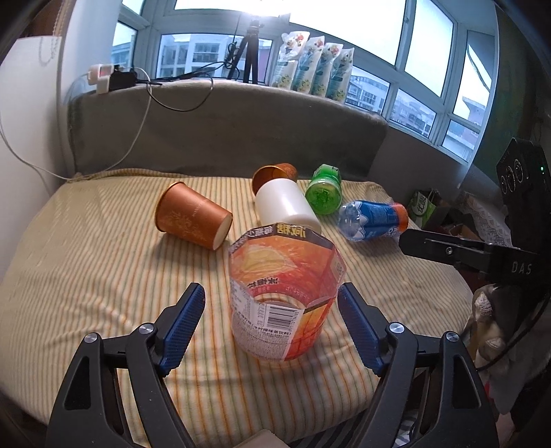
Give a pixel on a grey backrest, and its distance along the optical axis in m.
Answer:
(224,128), 0.409 m

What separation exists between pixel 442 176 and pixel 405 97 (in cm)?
95.8

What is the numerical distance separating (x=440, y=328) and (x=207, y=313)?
12.14 inches

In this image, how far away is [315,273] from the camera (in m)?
0.130

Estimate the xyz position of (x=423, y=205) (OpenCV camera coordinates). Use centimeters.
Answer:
(57.2, -8.9, 64.7)

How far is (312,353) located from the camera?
0.177 meters

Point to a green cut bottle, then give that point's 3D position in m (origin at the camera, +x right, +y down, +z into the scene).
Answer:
(324,193), at (0.089, -0.061, 0.349)

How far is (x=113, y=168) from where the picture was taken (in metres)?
0.381

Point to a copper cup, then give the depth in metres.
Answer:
[193,215], 0.233 metres

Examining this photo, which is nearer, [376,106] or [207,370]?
[207,370]

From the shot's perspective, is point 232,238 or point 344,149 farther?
point 344,149

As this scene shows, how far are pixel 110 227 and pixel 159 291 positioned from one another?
14.9cm

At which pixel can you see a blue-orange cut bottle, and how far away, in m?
(372, 221), 0.293 m

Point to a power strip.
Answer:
(103, 78)

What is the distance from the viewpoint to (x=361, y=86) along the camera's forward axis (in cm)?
110.7

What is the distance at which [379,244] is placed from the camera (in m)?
0.333

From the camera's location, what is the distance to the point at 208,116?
0.384 meters

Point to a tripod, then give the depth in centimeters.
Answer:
[248,52], 40.1 centimeters

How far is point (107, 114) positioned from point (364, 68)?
142.7cm

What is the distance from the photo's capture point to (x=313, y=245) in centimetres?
14.6

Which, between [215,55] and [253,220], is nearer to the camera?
[253,220]

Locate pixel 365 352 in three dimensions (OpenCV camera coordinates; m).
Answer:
(0.039, 0.051, 0.071)

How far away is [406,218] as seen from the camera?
0.319 metres
